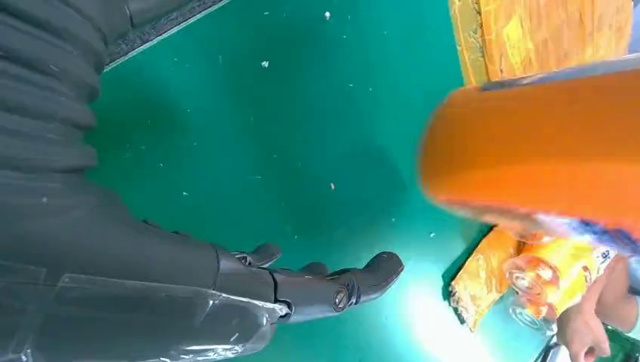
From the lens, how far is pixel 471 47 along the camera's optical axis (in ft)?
0.977

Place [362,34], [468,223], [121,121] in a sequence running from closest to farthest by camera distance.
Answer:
[121,121] < [362,34] < [468,223]

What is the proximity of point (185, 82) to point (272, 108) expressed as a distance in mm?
55

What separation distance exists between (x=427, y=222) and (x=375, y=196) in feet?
0.288

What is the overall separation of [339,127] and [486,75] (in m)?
0.180

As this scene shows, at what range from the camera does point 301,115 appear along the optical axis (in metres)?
0.224

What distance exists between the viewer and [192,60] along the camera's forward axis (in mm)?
176

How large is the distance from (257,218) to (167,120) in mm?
86

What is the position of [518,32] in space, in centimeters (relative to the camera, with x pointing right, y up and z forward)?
(19.4, 14.8, 31.7)

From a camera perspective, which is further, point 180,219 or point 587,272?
point 587,272

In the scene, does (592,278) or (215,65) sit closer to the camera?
(215,65)

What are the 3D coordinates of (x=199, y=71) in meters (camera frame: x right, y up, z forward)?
(-0.067, 0.062, 0.180)

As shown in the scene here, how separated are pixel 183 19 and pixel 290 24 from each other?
2.51 inches

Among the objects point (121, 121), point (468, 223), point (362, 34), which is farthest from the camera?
point (468, 223)

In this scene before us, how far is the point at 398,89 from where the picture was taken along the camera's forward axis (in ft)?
0.876

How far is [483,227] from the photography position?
1.347ft

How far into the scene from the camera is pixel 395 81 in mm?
263

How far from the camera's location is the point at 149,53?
0.165 m

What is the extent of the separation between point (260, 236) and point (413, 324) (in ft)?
0.804

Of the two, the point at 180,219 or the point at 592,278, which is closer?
the point at 180,219

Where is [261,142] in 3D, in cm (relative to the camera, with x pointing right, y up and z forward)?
(-3.8, 2.7, 21.2)

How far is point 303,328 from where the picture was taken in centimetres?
27.8

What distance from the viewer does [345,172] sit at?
259 mm
